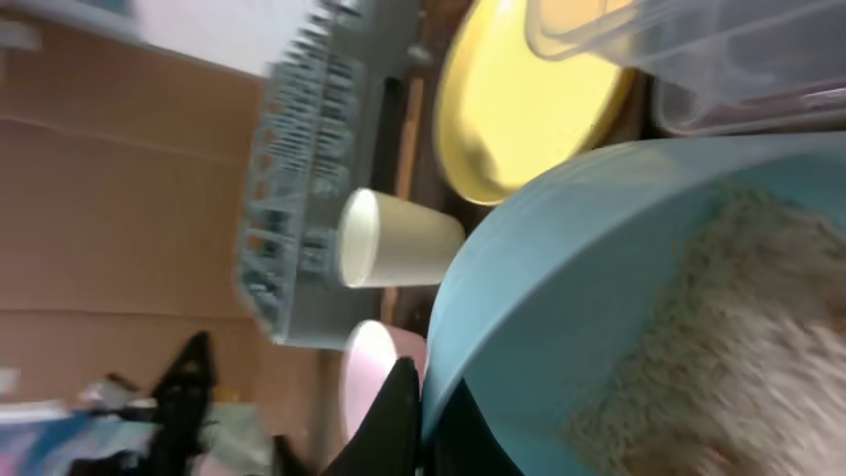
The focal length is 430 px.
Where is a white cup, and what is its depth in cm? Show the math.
Location: (401, 239)
Edges: (386, 286), (410, 202)
Apparent span = √((410 − 386)² + (286 − 202)²) = 87 px
True span ≈ 6.7 cm
Depth = focal length × true span ÷ apparent span = 430 × 6.7 ÷ 87 = 33.1 cm
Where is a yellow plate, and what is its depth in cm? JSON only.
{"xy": [526, 113], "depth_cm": 29.8}
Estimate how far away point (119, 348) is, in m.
0.95
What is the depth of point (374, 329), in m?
0.38
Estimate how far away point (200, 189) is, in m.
1.00
